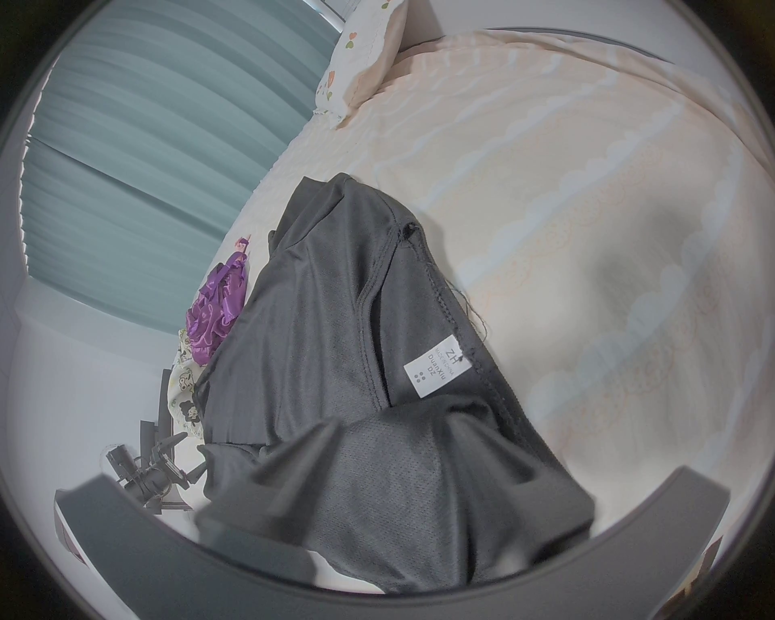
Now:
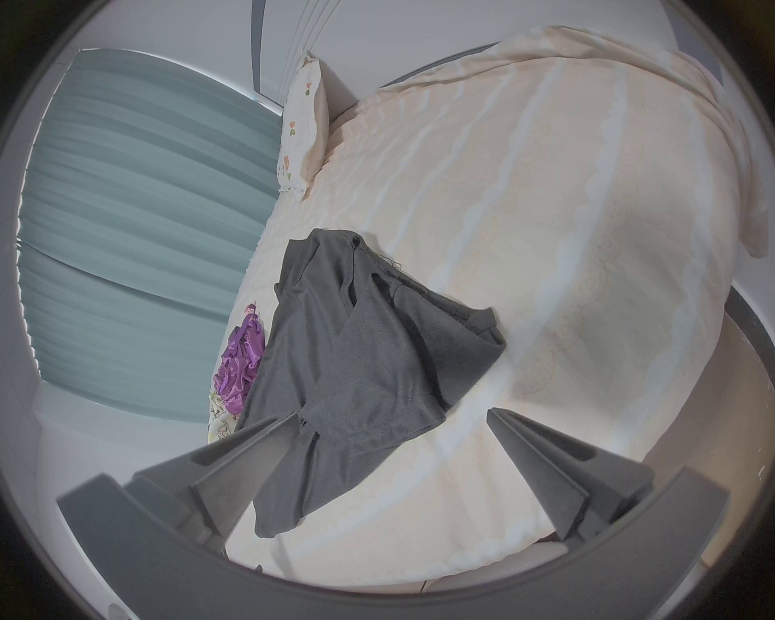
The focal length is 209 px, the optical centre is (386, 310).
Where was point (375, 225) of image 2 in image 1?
[443, 210]
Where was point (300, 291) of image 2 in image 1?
[299, 258]
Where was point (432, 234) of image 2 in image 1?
[561, 298]
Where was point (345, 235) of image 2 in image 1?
[389, 207]
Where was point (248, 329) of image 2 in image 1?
[231, 270]
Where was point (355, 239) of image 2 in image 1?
[409, 227]
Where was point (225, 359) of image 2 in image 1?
[202, 296]
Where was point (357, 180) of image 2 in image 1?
[425, 125]
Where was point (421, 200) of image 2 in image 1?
[547, 212]
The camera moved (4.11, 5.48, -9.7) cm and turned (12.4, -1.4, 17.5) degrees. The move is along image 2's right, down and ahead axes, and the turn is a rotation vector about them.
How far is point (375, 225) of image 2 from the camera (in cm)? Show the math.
Match in image 1: (443, 210)
Lens distortion: too large to triangulate
Estimated depth ≈ 24.9 cm
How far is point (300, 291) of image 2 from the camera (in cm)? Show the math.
Match in image 1: (299, 258)
Lens distortion: small
Without the rotation = (299, 258) rotated by (-12.4, 1.4, -17.5) degrees = (302, 331)
Shift in y = 331 - 291 = 40 px
Pixels from centre = 331 - 310 = 21 px
Depth = (focal length × move down - pixels from centre × move ahead) / shift = (209 × 5.48 - 21 × (-9.7)) / 40 = (1145.32 - (-203.7)) / 40 = 1349.02 / 40 = 33.7 cm
